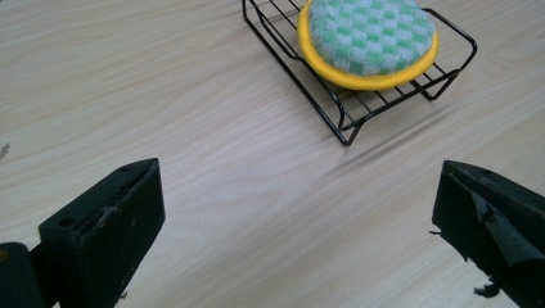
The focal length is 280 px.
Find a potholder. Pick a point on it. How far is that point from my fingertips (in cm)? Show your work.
Where the fingertips would meet: at (296, 172), depth ~ 11.4 cm
Potholder: at (369, 39), depth ~ 22.0 cm
Ahead = object depth - fingertip depth = 22.0 - 11.4 = 10.6 cm
Right of the fingertips ~ 6.7 cm
Down from the fingertips ~ -9.9 cm
Distance = sqrt(ahead**2 + right**2 + down**2) = sqrt(10.6**2 + 6.7**2 + (-9.9)**2) = 16.0 cm
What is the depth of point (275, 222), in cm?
21.5
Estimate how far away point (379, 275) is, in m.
0.200
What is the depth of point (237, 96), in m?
0.270
